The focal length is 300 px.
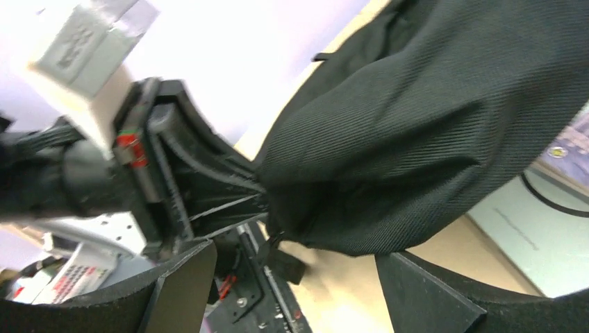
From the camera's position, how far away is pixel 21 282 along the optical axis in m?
0.719

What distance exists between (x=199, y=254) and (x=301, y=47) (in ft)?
2.058

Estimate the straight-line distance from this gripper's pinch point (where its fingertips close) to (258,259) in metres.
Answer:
0.361

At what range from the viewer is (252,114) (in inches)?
27.66

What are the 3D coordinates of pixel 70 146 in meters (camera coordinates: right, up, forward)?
(-0.132, 0.014, 0.171)

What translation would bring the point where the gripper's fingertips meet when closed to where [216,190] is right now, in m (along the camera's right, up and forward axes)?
(-0.055, 0.022, 0.059)

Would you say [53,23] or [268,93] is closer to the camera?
[53,23]

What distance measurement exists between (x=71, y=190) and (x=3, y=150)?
40mm

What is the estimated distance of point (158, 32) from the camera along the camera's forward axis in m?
0.536

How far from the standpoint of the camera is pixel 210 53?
1.945ft

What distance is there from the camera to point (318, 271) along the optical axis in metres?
0.422

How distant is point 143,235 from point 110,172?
0.051 metres

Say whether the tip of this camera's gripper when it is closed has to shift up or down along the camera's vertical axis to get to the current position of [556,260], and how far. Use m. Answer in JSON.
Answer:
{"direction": "down", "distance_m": 0.045}

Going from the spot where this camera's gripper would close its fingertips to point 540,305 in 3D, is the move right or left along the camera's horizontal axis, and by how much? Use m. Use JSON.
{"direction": "right", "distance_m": 0.040}

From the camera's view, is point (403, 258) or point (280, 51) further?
point (280, 51)

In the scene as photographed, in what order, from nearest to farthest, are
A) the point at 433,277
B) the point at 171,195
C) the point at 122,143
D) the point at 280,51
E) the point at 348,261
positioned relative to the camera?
the point at 433,277
the point at 122,143
the point at 171,195
the point at 348,261
the point at 280,51

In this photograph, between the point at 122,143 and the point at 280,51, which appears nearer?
the point at 122,143

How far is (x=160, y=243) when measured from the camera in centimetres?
19.4

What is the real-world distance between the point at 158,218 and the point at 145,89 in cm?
7.9

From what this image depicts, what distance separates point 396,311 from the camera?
113 mm

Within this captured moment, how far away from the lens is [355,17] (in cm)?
65.7

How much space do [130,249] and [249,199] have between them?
26.9 centimetres

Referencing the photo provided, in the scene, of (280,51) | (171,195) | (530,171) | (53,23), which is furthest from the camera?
(280,51)

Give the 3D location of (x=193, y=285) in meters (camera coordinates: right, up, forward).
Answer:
(-0.039, -0.042, 0.110)

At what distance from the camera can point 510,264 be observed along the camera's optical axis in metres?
0.296

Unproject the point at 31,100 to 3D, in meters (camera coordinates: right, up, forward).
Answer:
(-0.459, 0.120, 0.509)

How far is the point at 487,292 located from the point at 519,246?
0.273m
